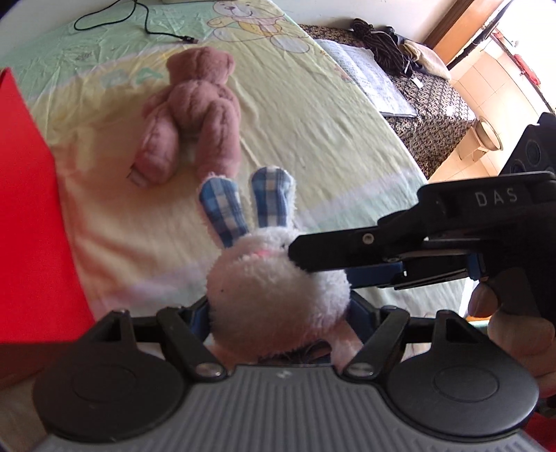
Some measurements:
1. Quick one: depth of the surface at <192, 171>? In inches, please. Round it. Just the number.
9
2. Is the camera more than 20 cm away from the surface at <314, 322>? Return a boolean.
false
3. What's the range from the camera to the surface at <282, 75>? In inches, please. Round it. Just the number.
12
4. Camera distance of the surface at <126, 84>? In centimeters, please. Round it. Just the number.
23
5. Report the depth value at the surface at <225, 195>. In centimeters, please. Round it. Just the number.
12
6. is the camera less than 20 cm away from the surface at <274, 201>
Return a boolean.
true
